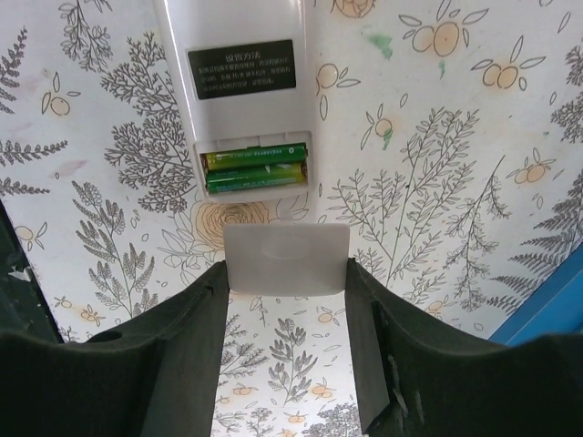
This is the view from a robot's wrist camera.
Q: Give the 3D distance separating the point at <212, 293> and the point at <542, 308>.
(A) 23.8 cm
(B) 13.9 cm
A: A
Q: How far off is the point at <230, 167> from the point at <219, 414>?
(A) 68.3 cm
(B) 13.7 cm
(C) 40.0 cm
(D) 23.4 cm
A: D
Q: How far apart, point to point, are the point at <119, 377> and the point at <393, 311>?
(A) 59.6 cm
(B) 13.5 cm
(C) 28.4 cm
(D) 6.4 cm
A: D
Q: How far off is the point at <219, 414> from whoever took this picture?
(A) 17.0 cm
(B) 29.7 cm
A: B
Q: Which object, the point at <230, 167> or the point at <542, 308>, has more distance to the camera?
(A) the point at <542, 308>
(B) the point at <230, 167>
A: A
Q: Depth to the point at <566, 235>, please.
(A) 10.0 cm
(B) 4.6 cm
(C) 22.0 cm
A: C
